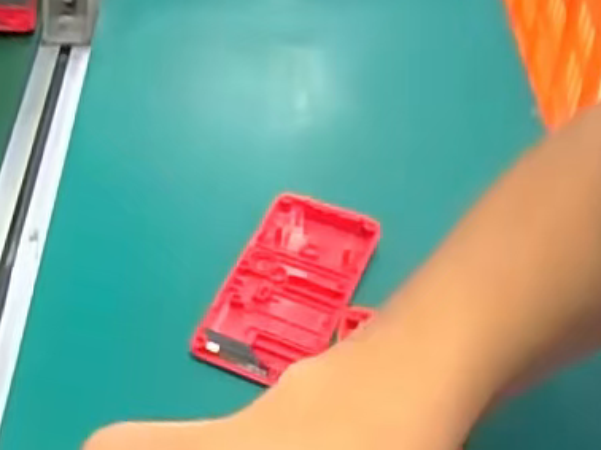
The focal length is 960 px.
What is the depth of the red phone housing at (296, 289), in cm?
50.5
